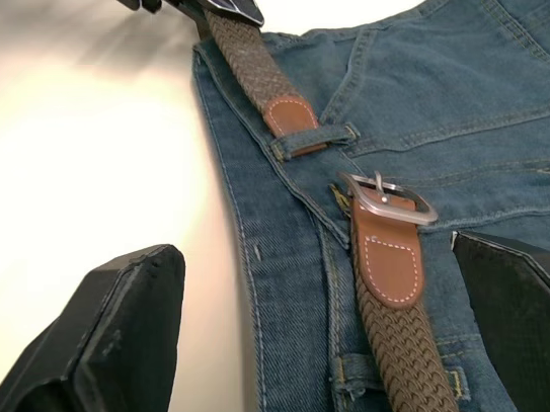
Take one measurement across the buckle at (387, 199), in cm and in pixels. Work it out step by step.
True size ≈ 5.0 cm
Endpoints: (339, 173), (431, 223)
Size in pixels = √((431 − 339)² + (223 − 173)²) = 105 px
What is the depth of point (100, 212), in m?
0.205
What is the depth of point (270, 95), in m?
0.232
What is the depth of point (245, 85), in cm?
23.5
